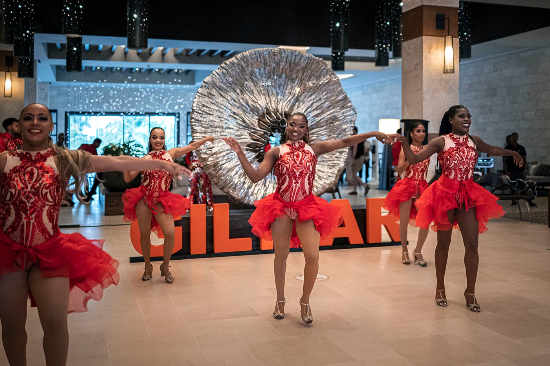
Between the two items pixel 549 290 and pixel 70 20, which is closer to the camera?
pixel 549 290

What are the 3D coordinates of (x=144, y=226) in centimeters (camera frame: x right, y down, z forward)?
(-126, 42, 522)

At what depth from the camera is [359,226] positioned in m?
7.20

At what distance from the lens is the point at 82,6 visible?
7723 millimetres

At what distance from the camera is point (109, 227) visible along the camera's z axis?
28.4 ft

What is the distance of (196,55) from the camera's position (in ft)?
54.7

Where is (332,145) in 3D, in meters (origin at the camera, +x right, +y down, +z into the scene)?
(0.44, -0.29, 4.18)

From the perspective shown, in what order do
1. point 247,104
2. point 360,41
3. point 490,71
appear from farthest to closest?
point 490,71 > point 360,41 > point 247,104

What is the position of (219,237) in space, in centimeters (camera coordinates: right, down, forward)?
(-67, 65, 646)

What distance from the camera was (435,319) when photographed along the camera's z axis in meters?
4.04

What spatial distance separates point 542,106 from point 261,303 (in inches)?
484

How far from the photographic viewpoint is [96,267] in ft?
8.68

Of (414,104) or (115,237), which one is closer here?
(115,237)

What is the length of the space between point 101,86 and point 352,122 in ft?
46.7

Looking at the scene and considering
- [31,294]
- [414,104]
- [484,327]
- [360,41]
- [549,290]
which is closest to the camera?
[31,294]

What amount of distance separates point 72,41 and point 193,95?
12.3 metres

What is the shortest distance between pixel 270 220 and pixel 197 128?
2.84 metres

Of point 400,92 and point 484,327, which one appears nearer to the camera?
point 484,327

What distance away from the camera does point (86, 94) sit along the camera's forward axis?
64.8 feet

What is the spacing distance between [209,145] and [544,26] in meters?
8.26

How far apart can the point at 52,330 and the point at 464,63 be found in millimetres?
16310

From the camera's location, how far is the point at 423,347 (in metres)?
3.46

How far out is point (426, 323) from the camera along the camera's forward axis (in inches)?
156
